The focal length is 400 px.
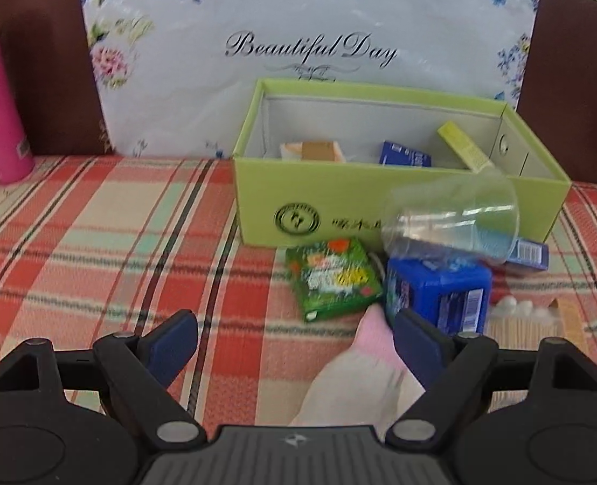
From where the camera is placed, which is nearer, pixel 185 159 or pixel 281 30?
pixel 281 30

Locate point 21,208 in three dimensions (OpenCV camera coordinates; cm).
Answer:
(-30.4, -3.3, 36.3)

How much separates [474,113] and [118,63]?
395 millimetres

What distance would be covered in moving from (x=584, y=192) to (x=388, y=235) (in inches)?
13.93

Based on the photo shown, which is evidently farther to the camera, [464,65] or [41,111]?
[41,111]

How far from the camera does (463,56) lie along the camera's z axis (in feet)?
1.181

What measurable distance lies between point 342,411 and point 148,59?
37.5 centimetres

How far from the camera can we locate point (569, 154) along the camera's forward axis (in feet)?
1.406

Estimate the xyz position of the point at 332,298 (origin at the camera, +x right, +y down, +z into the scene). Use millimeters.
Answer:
(24, 39, 280)

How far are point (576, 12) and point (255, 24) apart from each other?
358 mm

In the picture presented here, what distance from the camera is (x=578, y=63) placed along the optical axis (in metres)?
0.347

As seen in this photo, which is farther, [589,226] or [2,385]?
[589,226]

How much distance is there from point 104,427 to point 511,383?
0.092 meters

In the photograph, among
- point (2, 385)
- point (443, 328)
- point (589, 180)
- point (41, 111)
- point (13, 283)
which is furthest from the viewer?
point (589, 180)

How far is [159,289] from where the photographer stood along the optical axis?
300 millimetres

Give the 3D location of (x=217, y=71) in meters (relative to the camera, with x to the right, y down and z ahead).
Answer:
(-0.084, -0.177, 0.383)

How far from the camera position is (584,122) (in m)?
0.396

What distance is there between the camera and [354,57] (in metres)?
0.371

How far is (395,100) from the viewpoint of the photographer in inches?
15.54

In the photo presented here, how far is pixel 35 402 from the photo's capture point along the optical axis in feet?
0.205

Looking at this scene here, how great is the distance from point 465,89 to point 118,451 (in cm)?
43.9

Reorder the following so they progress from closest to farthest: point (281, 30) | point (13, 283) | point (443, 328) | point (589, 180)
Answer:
point (443, 328) < point (13, 283) < point (281, 30) < point (589, 180)

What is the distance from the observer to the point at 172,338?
0.388 ft
